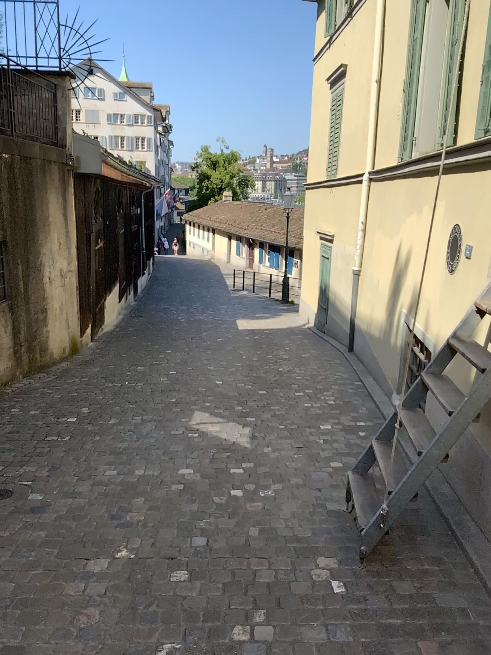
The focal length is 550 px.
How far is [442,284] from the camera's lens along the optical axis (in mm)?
3889

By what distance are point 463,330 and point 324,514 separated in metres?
1.29

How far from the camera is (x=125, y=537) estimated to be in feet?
9.37

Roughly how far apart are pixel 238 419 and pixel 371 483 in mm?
2006

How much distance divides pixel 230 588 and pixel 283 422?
2497 mm

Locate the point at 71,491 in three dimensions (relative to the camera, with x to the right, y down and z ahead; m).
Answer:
(-1.10, 1.04, 3.43)

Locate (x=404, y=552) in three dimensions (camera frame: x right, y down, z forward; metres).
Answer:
(0.78, 1.13, 2.71)

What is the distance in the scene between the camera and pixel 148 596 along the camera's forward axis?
7.75ft

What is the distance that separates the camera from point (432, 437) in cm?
248

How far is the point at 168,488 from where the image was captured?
137 inches

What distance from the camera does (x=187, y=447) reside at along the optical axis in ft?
13.9

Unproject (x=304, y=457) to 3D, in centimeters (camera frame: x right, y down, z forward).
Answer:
(43, 98, 402)

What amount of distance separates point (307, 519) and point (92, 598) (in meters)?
1.25

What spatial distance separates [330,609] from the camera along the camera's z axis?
7.48 feet

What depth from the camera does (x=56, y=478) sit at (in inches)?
144

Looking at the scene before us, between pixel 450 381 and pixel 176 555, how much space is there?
6.06ft

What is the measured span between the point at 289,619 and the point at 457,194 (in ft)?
9.81

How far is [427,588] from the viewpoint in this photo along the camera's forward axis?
2.43 meters
